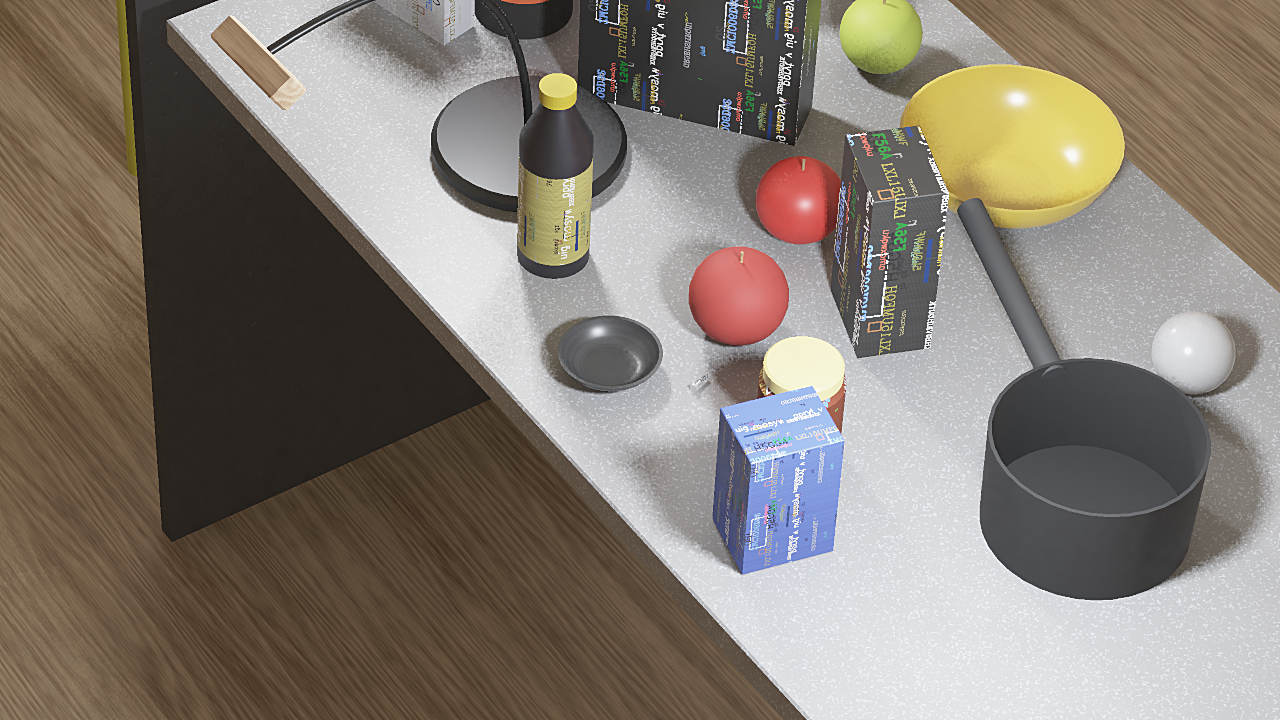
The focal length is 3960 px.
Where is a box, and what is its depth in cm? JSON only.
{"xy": [777, 479], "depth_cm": 295.8}
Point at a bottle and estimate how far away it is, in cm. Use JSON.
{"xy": [555, 183], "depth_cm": 317.6}
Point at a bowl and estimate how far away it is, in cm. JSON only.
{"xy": [1018, 141], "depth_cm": 338.3}
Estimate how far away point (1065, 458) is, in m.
3.117
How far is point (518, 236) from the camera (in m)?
3.246
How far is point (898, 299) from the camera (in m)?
3.158
